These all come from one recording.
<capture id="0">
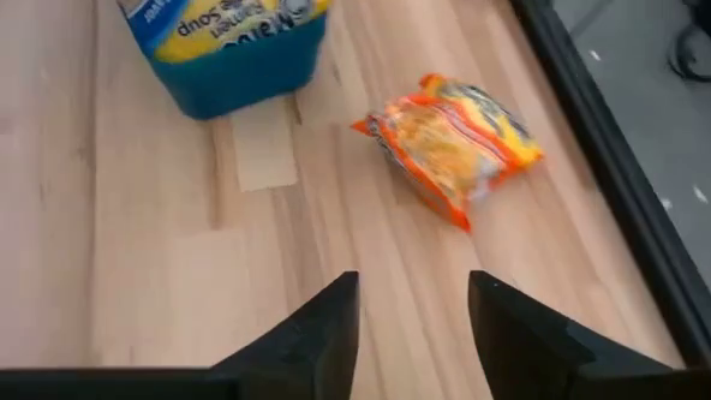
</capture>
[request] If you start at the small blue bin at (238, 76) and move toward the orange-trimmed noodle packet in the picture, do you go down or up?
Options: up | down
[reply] down
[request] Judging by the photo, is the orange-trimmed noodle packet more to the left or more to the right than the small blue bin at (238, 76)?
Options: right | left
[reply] right
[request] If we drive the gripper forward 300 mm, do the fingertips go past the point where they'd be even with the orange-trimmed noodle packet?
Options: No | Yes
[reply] Yes
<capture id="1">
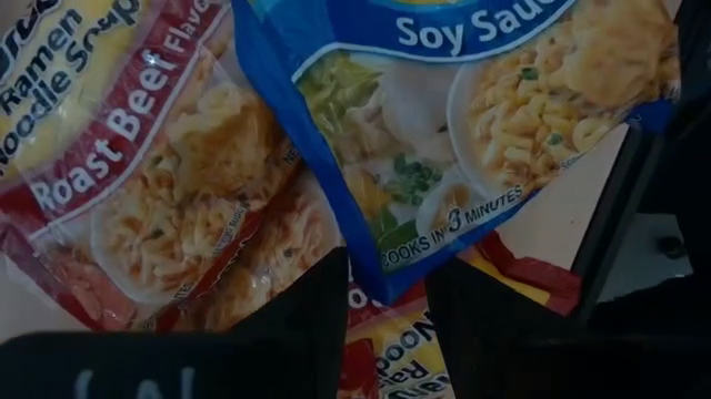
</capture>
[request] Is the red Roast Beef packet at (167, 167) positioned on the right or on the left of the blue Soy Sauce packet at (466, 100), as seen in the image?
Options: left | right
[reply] left
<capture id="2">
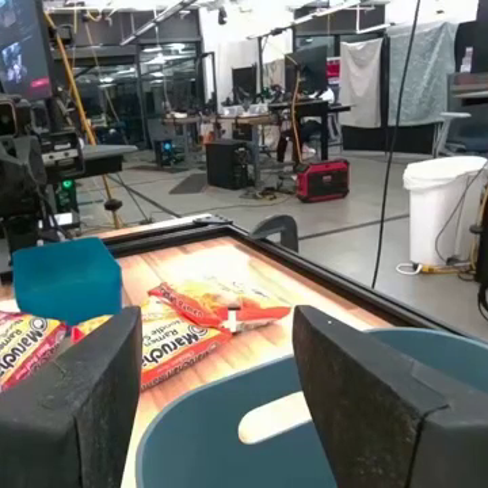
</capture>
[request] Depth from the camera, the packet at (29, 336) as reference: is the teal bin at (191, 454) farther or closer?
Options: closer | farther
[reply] closer
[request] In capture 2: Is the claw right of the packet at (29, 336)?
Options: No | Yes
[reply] Yes
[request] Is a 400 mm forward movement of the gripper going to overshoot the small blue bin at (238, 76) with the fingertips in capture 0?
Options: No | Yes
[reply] Yes
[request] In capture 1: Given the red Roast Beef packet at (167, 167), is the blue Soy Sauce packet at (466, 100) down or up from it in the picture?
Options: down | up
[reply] up
